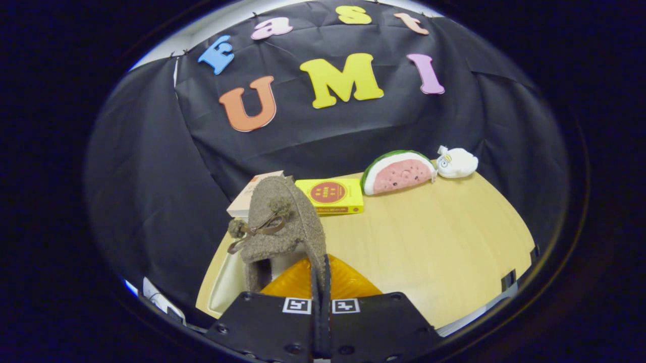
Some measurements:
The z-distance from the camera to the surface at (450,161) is 0.51 m.
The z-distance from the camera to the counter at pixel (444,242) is 0.34 m.
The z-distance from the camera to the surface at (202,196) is 0.80 m.
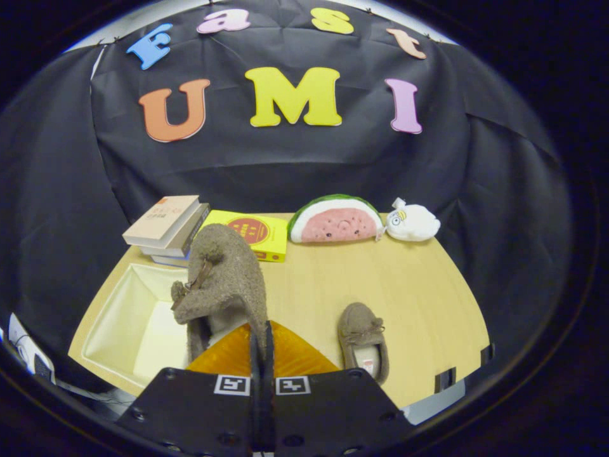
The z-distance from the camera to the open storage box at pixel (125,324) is 0.24 m.
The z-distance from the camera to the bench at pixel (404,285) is 0.49 m.
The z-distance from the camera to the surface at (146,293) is 0.34 m.
